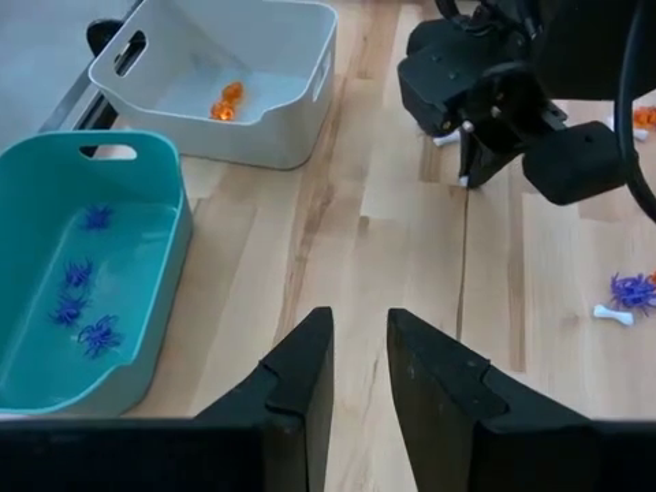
Prompt: Sorting detections by x descending, would the purple spider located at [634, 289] come after or before an object sitting exactly at the image centre?
Response: Before.

Prompt: If a tool sits on the right side of the white bone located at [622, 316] in the camera's view and pushes it sideways, will the white bone move away from the gripper?
Response: No.

